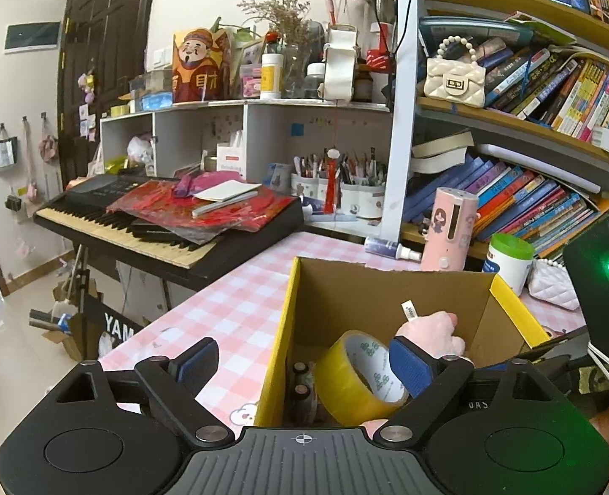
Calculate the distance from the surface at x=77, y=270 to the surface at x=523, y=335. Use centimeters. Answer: 138.3 cm
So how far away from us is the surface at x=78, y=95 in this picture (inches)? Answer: 58.0 in
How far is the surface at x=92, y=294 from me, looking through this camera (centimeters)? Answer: 114.3 cm
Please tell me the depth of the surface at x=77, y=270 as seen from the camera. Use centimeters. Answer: 103.4 cm
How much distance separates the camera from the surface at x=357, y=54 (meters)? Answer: 0.516 m
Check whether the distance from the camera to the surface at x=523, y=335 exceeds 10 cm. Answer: yes
